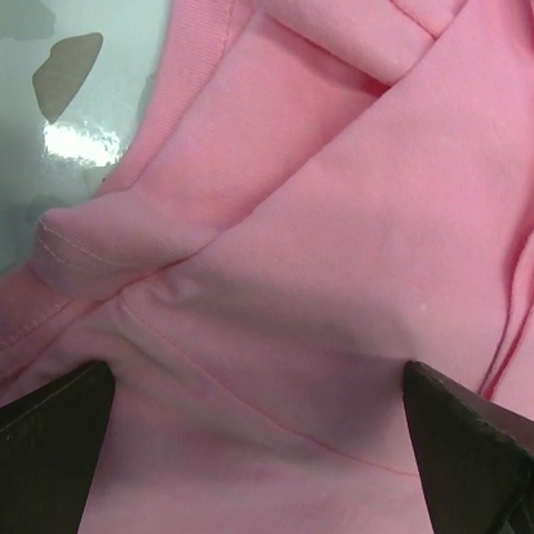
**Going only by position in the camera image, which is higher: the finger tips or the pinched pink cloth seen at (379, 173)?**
The pinched pink cloth seen at (379, 173).

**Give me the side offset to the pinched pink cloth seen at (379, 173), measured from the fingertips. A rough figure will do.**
Right 0.04 m.

